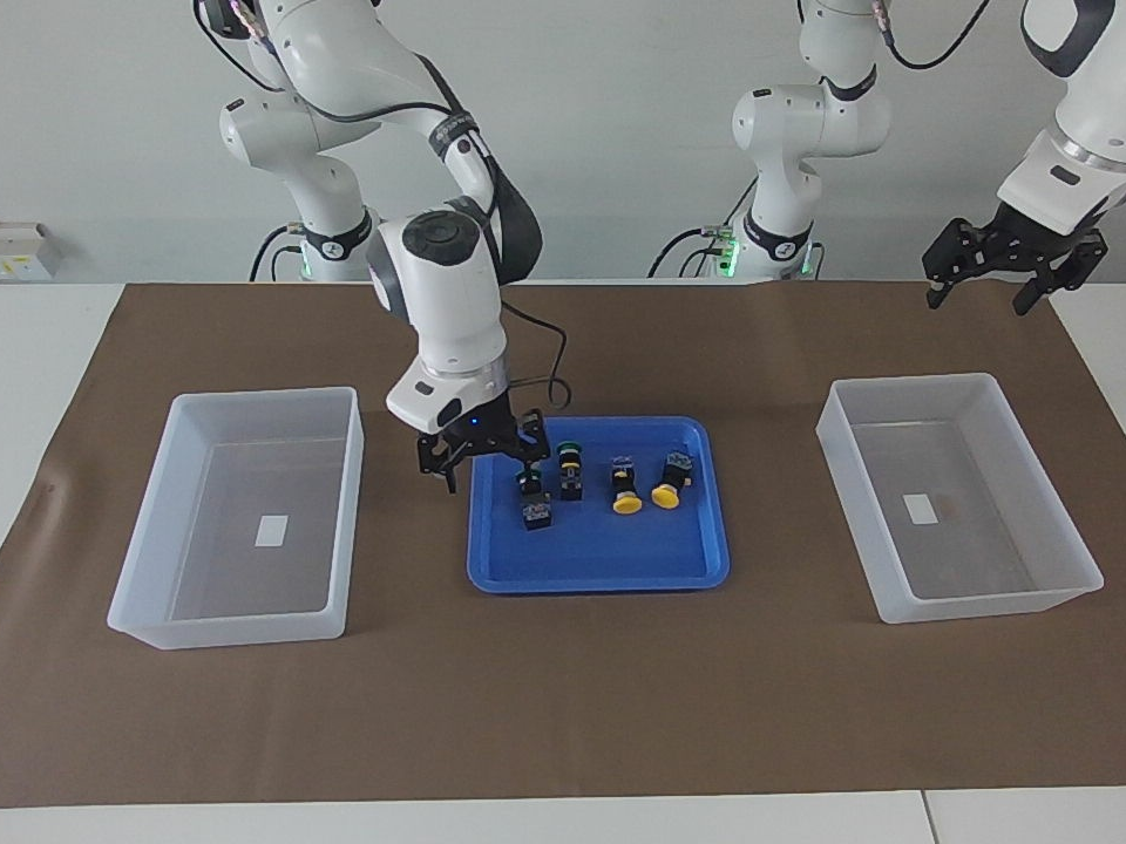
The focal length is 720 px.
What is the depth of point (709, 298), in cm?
123.9
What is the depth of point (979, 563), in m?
0.955
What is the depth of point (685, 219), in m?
1.935
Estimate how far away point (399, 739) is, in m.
0.812
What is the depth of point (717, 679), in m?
0.859
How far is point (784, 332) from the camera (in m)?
1.187
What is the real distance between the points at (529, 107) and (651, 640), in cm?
126.5
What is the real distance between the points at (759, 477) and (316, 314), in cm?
75.7
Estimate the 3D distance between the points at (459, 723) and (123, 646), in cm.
41.5
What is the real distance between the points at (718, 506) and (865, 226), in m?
1.336
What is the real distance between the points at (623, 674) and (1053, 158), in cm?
66.8
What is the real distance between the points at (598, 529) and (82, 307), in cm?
93.1
